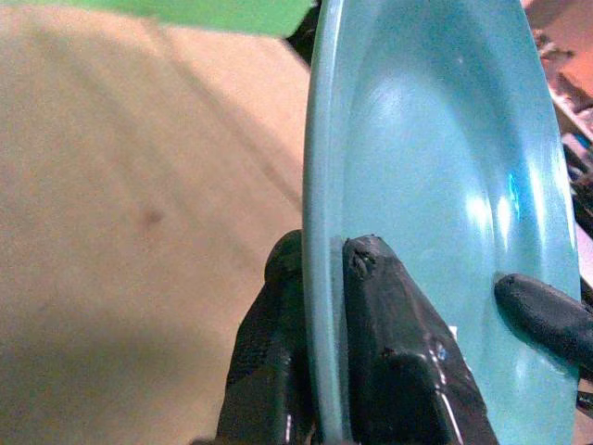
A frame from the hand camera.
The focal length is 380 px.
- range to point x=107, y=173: 19.9 cm
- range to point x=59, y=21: 23.7 cm
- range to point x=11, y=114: 18.1 cm
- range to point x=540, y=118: 18.8 cm
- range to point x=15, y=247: 15.0 cm
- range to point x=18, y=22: 21.5 cm
